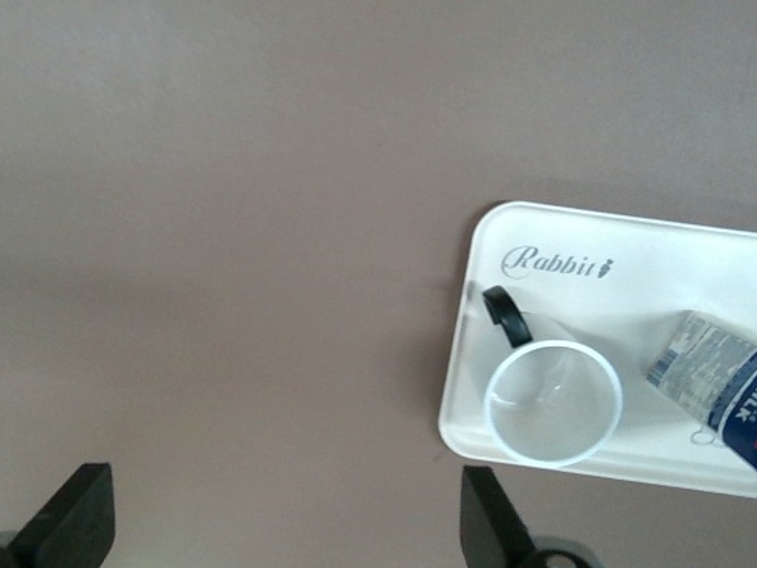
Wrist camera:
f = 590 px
On the image's horizontal axis, does the cup @ column 553, row 402 fall left or right of the milk @ column 748, row 405? -> left
Which vertical direction, in this photo, should the gripper move to put distance between itself and the tray @ column 624, row 245? -> down
Which way sideways should the tray @ column 624, row 245 move so that it sits halfway across the photo horizontally? -> left
To get to the tray @ column 624, row 245, does the milk @ column 748, row 405 need to travel up or down in the frame? -> up
